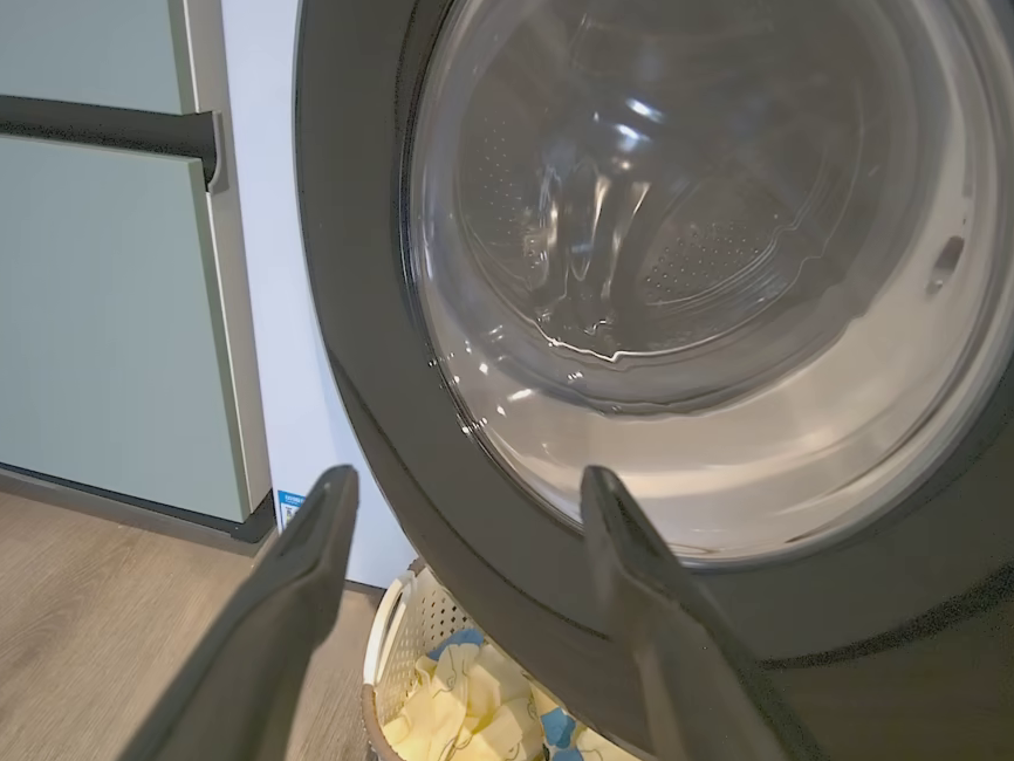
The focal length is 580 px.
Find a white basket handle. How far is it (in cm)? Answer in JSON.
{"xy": [398, 589], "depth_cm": 49.3}
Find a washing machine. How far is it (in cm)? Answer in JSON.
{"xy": [758, 249], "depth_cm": 38.2}
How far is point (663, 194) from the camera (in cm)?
38.0
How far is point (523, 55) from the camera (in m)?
0.349
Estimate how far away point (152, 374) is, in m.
0.537
